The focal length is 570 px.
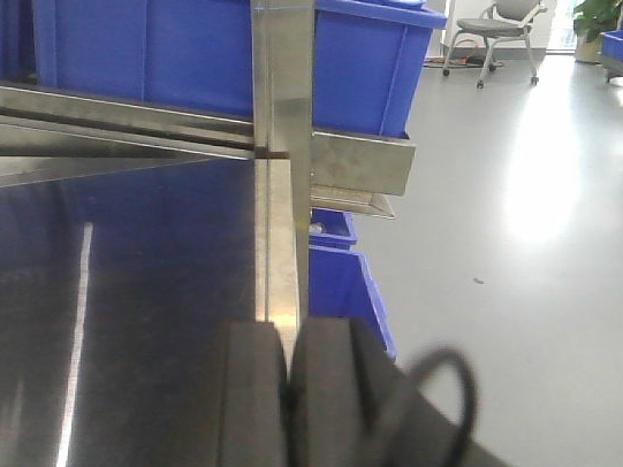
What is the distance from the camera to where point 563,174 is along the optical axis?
251.1 cm

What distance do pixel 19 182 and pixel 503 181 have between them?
86.19 inches

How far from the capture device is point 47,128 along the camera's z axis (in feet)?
1.994

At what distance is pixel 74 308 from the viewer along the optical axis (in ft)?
1.166

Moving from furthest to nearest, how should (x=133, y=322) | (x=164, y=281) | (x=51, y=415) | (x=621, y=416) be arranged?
(x=621, y=416) → (x=164, y=281) → (x=133, y=322) → (x=51, y=415)

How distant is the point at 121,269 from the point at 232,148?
0.892 ft

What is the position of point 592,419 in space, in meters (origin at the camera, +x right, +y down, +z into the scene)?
(0.604, 0.399, 1.281)

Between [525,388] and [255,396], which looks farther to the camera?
[525,388]

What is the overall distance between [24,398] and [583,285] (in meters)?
1.748

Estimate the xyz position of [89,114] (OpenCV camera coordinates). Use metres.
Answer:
(-0.251, -0.135, 0.631)

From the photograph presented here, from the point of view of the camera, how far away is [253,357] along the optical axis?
98 mm

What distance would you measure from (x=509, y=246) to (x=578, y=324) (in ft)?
1.375

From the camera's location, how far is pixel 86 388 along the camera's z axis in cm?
29.5

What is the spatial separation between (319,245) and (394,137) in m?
0.577

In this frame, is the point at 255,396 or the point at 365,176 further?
the point at 365,176

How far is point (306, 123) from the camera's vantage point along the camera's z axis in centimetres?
59.8

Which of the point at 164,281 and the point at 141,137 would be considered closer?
the point at 164,281

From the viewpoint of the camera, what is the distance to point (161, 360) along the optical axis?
1.040 feet

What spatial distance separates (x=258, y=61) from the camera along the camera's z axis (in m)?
0.572

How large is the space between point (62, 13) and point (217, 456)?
0.651 m

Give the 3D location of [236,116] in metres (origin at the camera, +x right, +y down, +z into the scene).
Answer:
(-0.087, -0.137, 0.654)

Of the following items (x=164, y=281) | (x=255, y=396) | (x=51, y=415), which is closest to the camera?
(x=255, y=396)

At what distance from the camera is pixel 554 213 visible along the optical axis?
217.2 cm
